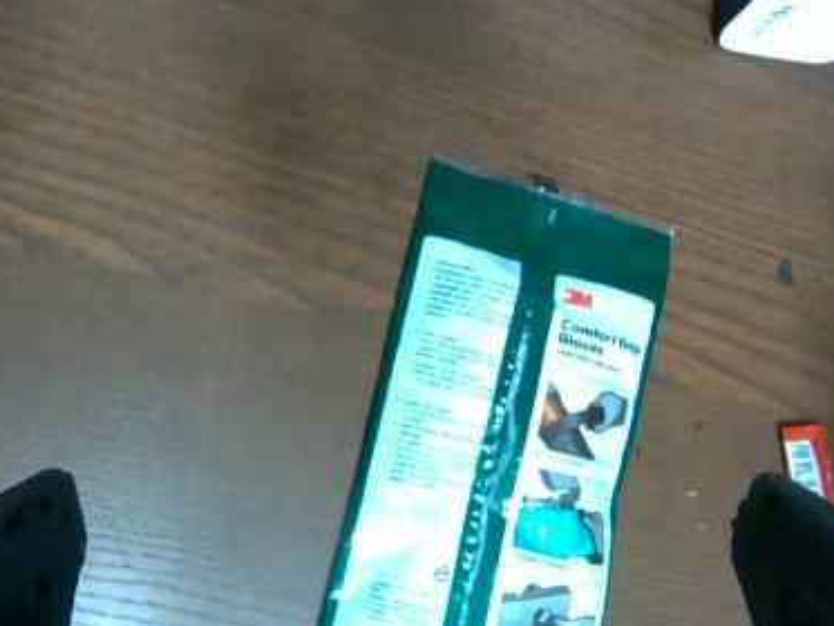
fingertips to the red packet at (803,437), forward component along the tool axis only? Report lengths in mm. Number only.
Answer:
245
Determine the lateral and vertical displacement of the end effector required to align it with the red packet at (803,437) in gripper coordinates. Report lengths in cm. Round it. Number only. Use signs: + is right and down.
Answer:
22, 19
